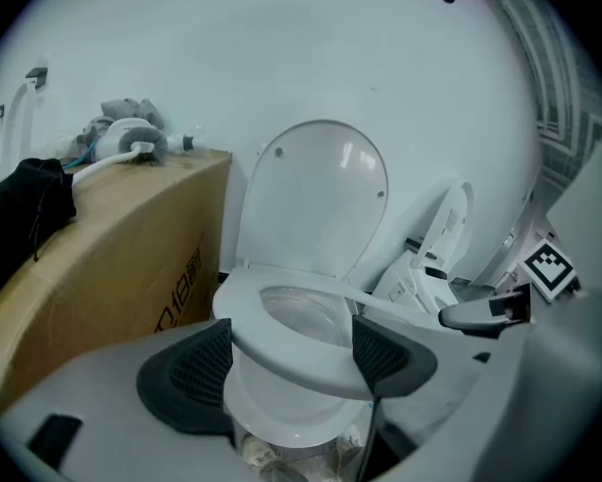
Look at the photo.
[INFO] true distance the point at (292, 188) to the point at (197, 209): 21.5cm
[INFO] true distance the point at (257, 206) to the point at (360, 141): 27.6cm
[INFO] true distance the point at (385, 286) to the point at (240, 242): 83.8cm
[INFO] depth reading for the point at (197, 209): 29.4cm
